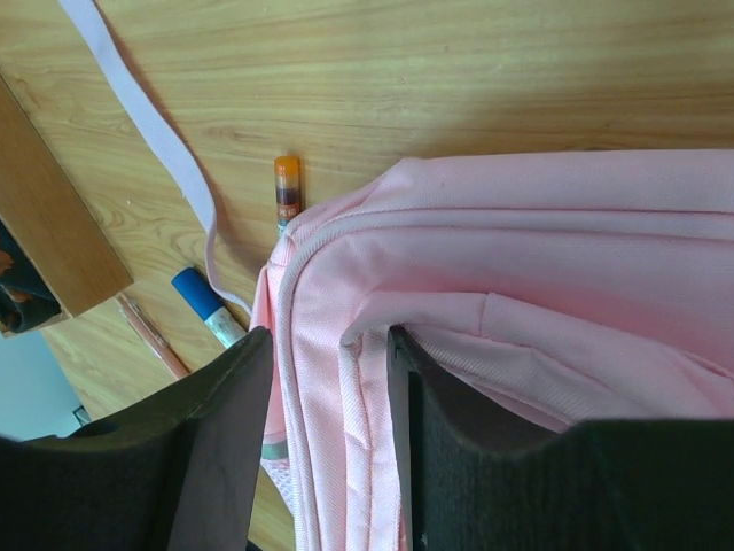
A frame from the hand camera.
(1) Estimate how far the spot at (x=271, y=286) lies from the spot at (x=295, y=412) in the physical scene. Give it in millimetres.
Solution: ~46 mm
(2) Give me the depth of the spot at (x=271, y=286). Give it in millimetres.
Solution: ~179 mm
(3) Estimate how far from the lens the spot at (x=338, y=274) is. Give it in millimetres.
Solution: ~156 mm
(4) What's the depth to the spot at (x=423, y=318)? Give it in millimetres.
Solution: ~140 mm
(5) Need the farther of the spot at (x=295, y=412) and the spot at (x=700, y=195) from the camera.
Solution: the spot at (x=295, y=412)
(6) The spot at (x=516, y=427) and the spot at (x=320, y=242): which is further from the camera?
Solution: the spot at (x=320, y=242)
